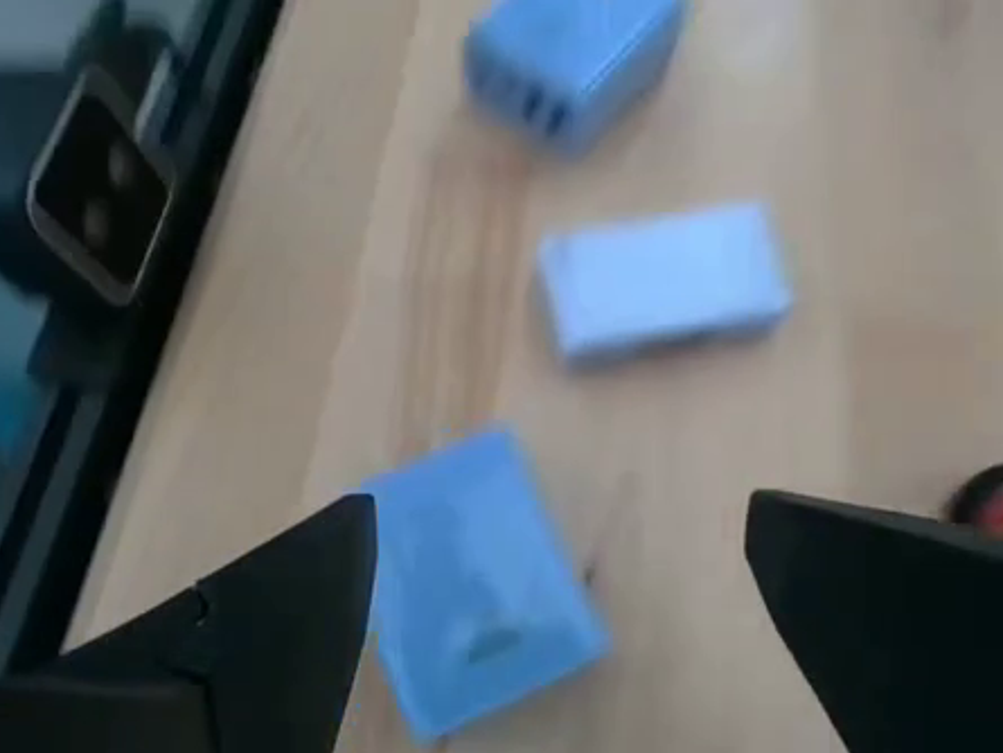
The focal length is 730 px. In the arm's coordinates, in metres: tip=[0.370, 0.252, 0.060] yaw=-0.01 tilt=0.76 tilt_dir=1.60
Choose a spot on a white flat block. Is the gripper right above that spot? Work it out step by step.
White flat block: at (663, 280)
Going straight down, the gripper lands at: (558, 580)
Offset right in the image ≈ 0.030 m
Offset up in the image ≈ 0.080 m
Image right, in the arm's axes = (cos(yaw), sin(yaw)) = (cos(-0.01), sin(-0.01)) = (1.000, -0.010)
Image up, in the arm's axes = (-sin(yaw), cos(yaw)) = (0.010, 1.000)
Move = offset right × image right + offset up × image up = 0.030 × (1.000, -0.010) + 0.080 × (0.010, 1.000) = (0.031, 0.080) m
Goal = tip + move = (0.370, 0.252) + (0.031, 0.080) = (0.401, 0.332) m
Length of the move = √(0.031² + 0.080²) = 0.086 m
Lined up (within 0.02 m)? 0.086 ≥ 0.02, so no
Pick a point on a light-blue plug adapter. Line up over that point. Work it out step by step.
Light-blue plug adapter: at (472, 585)
Going straight down, the gripper lands at: (558, 580)
Offset right in the image ≈ -0.018 m
Offset up in the image ≈ -0.001 m
Image right, in the arm's axes = (cos(yaw), sin(yaw)) = (cos(-0.01), sin(-0.01)) = (1.000, -0.010)
Image up, in the arm's axes = (-sin(yaw), cos(yaw)) = (0.010, 1.000)
Move = offset right × image right + offset up × image up = -0.018 × (1.000, -0.010) + (-0.001) × (0.010, 1.000) = (-0.018, -0.001) m
Goal = tip + move = (0.370, 0.252) + (-0.018, -0.001) = (0.352, 0.251) m
Length of the move = √((-0.018)² + (-0.001)²) = 0.018 m
Lined up to begin with (within 0.02 m)? 0.018 < 0.02, so yes
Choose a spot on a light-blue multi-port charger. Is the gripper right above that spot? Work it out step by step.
Light-blue multi-port charger: at (571, 57)
Going straight down, the gripper lands at: (558, 580)
Offset right in the image ≈ 0.008 m
Offset up in the image ≈ 0.147 m
Image right, in the arm's axes = (cos(yaw), sin(yaw)) = (cos(-0.01), sin(-0.01)) = (1.000, -0.010)
Image up, in the arm's axes = (-sin(yaw), cos(yaw)) = (0.010, 1.000)
Move = offset right × image right + offset up × image up = 0.008 × (1.000, -0.010) + 0.147 × (0.010, 1.000) = (0.009, 0.147) m
Goal = tip + move = (0.370, 0.252) + (0.009, 0.147) = (0.379, 0.399) m
Length of the move = √(0.009² + 0.147²) = 0.147 m
Lined up (within 0.02 m)? 0.147 ≥ 0.02, so no
